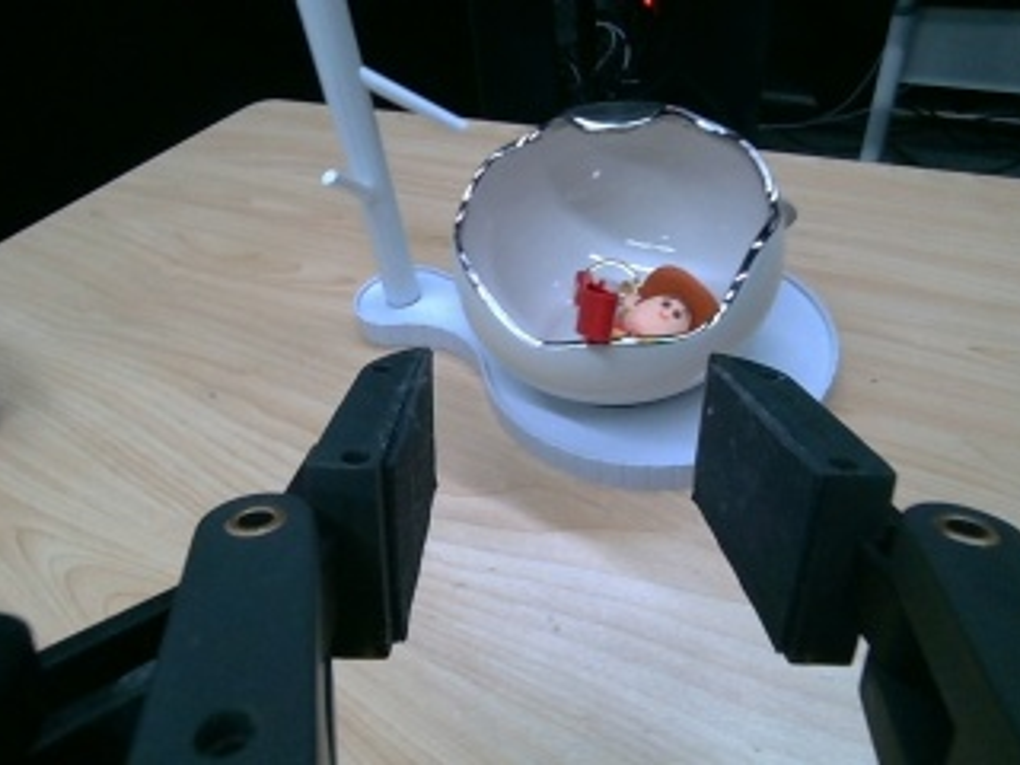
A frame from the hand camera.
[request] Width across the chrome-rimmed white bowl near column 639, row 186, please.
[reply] I'd put it at 5.1 inches.
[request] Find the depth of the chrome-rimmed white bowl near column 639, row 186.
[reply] About 13.1 inches.
